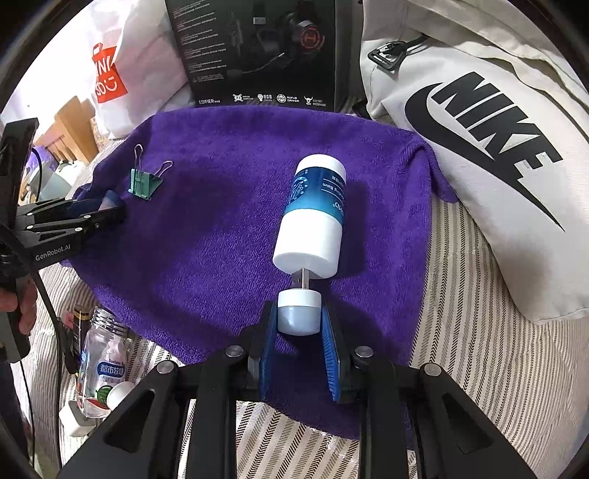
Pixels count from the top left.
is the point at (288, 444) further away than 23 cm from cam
No.
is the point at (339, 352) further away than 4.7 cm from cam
Yes.
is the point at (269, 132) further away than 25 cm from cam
No.
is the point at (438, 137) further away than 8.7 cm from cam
Yes.
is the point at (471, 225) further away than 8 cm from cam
Yes.
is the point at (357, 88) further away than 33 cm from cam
No.
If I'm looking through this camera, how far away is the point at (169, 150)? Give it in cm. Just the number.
21.8
